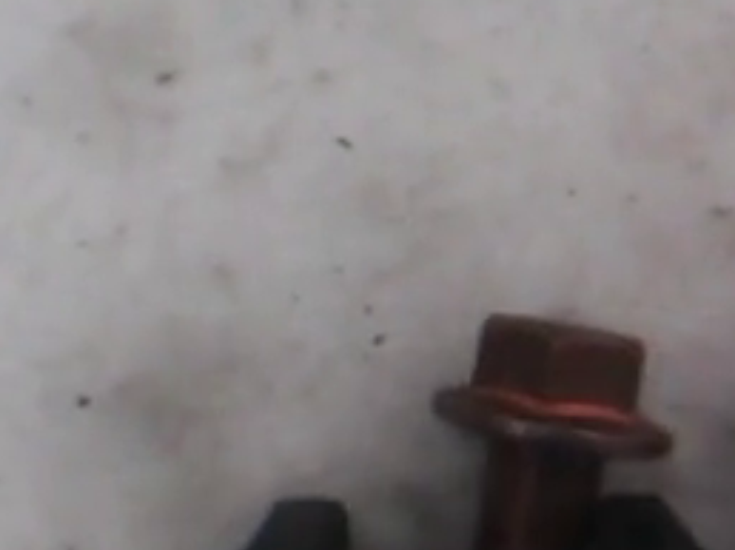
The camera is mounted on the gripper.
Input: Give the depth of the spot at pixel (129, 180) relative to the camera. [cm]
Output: 12
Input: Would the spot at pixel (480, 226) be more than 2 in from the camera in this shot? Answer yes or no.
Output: Yes
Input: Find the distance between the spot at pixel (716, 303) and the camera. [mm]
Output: 125
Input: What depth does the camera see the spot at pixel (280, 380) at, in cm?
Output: 12
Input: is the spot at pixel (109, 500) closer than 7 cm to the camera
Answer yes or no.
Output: No
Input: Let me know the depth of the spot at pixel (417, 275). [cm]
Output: 12
